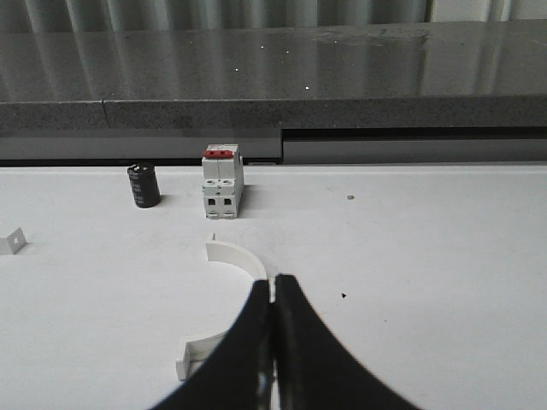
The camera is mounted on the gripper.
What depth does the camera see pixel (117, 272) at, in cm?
40.0 cm
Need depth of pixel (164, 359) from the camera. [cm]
31.2 cm
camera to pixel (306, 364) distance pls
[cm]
7.3 cm
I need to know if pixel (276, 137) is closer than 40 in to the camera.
yep
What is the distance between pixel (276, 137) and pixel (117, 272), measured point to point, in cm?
26.9 cm
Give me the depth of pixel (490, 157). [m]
0.563 m
